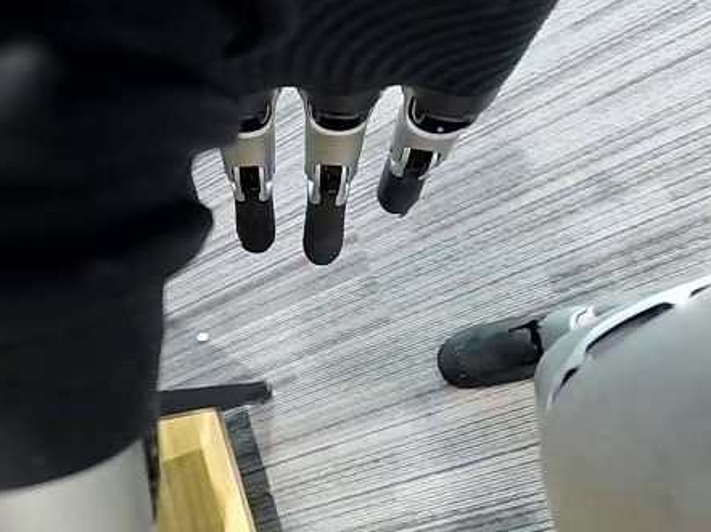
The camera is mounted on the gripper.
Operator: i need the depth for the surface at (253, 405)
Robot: I'd estimate 61.8 centimeters.
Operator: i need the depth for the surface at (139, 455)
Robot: I'd estimate 6.2 centimeters.
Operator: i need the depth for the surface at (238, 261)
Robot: I'd estimate 64.9 centimeters.
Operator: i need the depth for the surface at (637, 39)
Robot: I'd estimate 55.1 centimeters.
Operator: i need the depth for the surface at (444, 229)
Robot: I'd estimate 58.0 centimeters.
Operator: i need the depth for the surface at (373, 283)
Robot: I'd estimate 59.5 centimeters.
